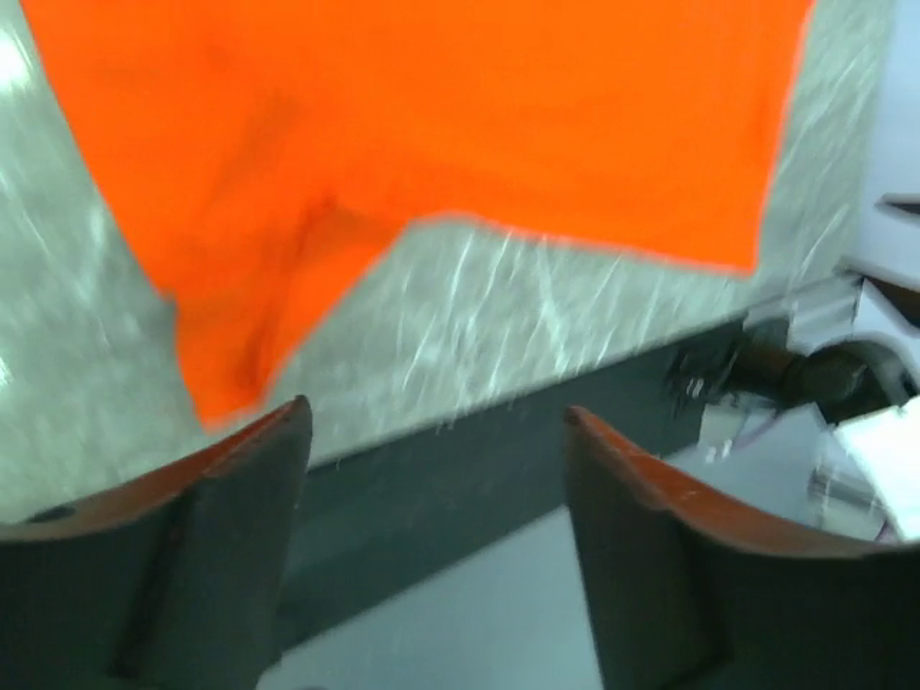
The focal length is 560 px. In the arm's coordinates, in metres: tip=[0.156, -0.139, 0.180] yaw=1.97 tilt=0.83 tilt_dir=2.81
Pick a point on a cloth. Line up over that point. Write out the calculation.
Cloth: at (263, 140)
Spot straight below the gripper: (243, 296)
Offset right in the picture ≈ 0.017 m
Offset up in the picture ≈ 0.076 m
Picture right, in the arm's axes = (cos(yaw), sin(yaw)) = (cos(1.97), sin(1.97)) = (-0.389, 0.921)
Picture up, in the arm's axes = (-sin(yaw), cos(yaw)) = (-0.921, -0.389)
Move = offset right · picture right + offset up · picture up = 0.017 · (-0.389, 0.921) + 0.076 · (-0.921, -0.389) = (-0.077, -0.014) m
Target = tip + move = (0.156, -0.139) + (-0.077, -0.014) = (0.079, -0.153) m
Length of the move = √((-0.077)² + (-0.014)²) = 0.078 m
Lined up already (within 0.02 m)? 0.078 ≥ 0.02, so no
